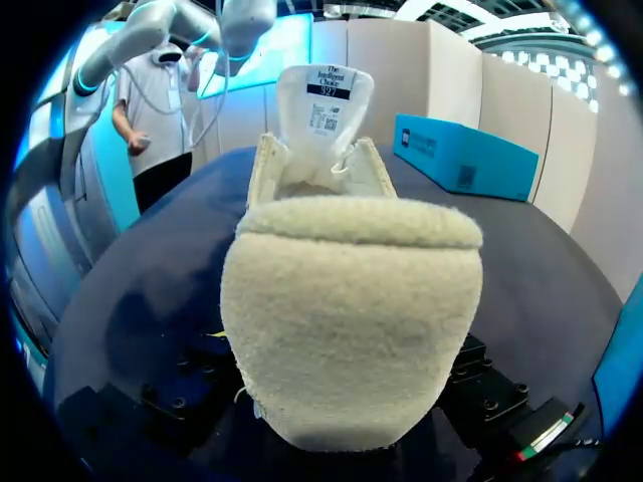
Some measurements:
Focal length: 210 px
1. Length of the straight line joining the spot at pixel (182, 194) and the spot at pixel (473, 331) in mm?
546 mm
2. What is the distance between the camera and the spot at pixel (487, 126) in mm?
1406 mm
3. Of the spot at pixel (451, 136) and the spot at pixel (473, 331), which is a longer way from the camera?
The spot at pixel (451, 136)
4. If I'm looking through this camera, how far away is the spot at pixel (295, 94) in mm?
130 mm
